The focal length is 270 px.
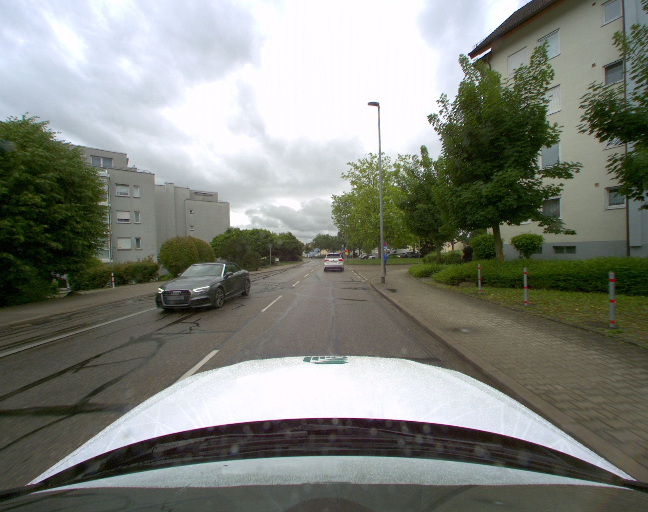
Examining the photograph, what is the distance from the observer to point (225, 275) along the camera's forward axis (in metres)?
9.09

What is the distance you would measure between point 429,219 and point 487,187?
699cm

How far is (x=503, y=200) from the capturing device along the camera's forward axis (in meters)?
9.13

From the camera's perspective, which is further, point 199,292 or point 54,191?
point 54,191

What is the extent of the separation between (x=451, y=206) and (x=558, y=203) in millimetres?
8859

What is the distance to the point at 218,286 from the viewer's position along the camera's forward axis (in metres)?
8.47

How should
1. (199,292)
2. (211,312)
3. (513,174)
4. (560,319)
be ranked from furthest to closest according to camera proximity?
1. (513,174)
2. (199,292)
3. (211,312)
4. (560,319)

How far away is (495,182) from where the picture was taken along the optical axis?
9083 millimetres

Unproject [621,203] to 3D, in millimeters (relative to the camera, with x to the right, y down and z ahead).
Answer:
(13369, -2317, 12288)

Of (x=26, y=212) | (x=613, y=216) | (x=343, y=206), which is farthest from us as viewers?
(x=343, y=206)

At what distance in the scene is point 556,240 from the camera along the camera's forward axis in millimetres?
14241

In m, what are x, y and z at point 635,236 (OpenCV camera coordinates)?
(13.10, -0.80, 11.48)

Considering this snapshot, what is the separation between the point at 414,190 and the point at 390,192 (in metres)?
1.94

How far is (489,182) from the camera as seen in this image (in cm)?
942

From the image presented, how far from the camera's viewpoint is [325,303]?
8.40m

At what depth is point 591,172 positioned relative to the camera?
42.8 ft

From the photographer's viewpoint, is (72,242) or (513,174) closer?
(513,174)

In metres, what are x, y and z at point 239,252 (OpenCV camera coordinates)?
(-8.77, -0.33, 27.92)

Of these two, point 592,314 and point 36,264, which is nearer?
point 592,314

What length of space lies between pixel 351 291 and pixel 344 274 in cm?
874

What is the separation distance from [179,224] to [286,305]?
42310mm

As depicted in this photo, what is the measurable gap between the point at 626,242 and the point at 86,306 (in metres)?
22.2

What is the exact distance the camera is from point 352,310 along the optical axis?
726 centimetres
